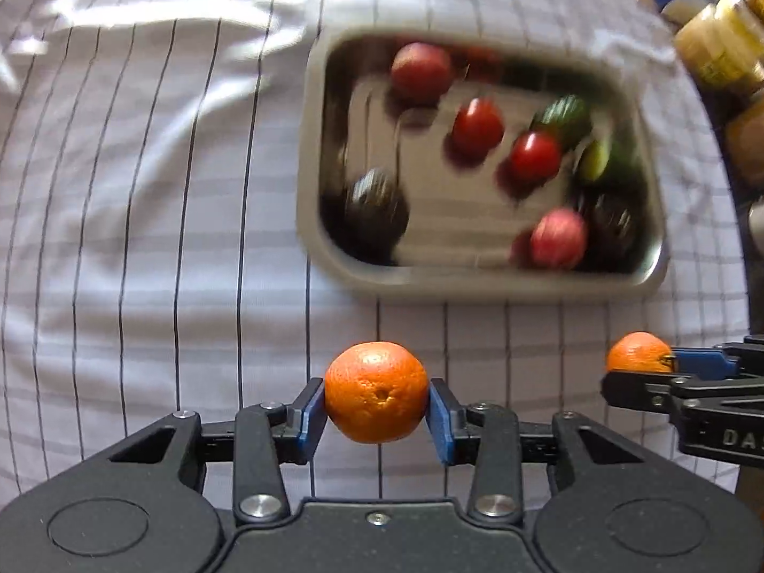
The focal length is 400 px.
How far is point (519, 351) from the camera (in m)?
0.243
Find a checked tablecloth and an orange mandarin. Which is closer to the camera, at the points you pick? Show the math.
Checked tablecloth: at (109, 187), depth ≈ 22.4 cm
Orange mandarin: at (376, 392), depth ≈ 13.2 cm
Depths: 13.2 < 22.4
Answer: orange mandarin
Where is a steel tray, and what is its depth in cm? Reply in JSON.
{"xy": [318, 171], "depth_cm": 20.7}
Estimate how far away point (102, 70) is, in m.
0.232
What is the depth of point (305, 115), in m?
0.211
